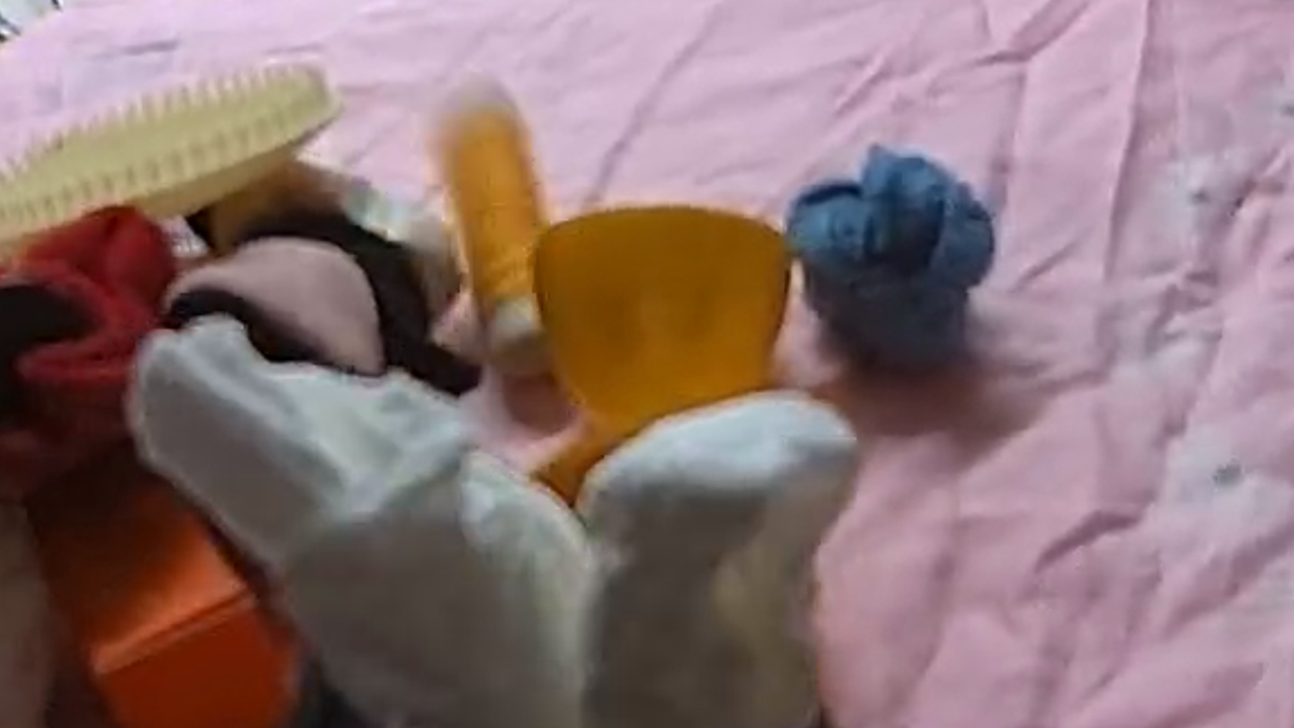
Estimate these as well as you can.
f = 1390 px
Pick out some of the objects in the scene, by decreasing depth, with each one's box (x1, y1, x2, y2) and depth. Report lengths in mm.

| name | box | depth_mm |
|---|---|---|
| yellow plastic scoop | [532, 205, 791, 496] | 209 |
| blue rolled sock | [787, 147, 996, 370] | 208 |

